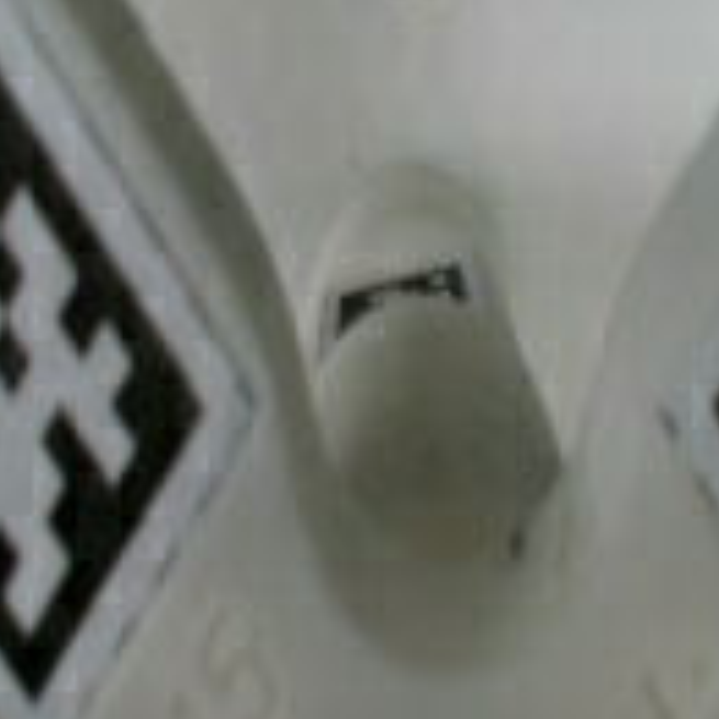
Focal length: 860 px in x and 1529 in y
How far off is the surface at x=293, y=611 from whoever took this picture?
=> Approximately 6.3 cm.
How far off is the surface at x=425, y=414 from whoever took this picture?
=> Approximately 9.2 cm.
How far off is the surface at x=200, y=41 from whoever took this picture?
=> Approximately 16.8 cm.
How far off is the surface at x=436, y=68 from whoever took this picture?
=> Approximately 16.9 cm.
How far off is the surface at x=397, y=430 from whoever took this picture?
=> Approximately 9.1 cm.
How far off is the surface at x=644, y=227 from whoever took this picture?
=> Approximately 17.3 cm.
